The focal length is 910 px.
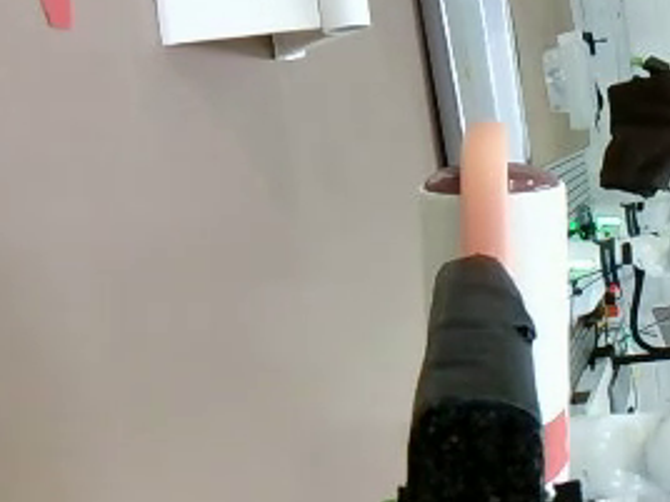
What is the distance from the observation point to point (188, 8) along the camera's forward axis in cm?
45.1

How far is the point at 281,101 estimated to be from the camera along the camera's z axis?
1.877 feet

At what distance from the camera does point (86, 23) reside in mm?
397

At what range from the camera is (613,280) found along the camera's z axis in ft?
7.615

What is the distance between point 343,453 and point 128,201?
27.0cm

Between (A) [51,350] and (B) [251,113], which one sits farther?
(B) [251,113]

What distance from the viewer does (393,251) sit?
736mm

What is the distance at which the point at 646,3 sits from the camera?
3.686 m

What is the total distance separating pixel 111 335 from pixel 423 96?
20.59 inches

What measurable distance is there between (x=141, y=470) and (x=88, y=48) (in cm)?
19.3

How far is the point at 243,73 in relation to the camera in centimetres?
53.1

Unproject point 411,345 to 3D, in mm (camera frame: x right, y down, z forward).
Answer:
(63, 79, 754)

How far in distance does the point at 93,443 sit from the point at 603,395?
235.2 cm

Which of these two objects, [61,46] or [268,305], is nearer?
[61,46]

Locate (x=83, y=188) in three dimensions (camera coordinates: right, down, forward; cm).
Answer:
(-11.0, -2.7, 38.9)

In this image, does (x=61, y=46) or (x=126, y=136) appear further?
(x=126, y=136)

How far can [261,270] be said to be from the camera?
1.748 feet
